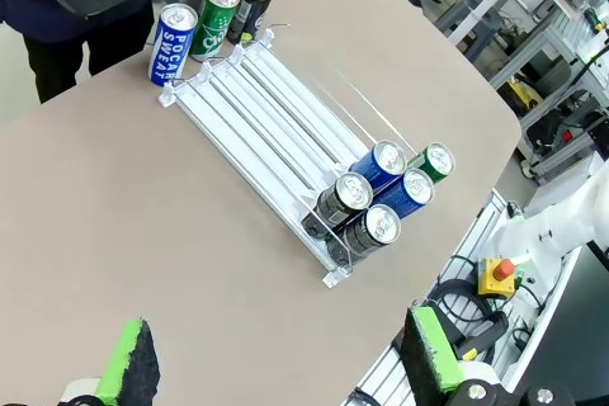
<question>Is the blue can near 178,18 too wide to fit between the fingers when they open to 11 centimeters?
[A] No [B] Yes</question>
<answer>A</answer>
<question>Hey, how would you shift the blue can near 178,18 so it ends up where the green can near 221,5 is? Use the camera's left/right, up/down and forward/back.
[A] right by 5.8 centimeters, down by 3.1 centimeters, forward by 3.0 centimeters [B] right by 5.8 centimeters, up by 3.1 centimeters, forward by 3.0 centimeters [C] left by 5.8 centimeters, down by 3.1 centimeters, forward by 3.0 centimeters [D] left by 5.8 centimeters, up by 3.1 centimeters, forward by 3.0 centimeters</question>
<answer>B</answer>
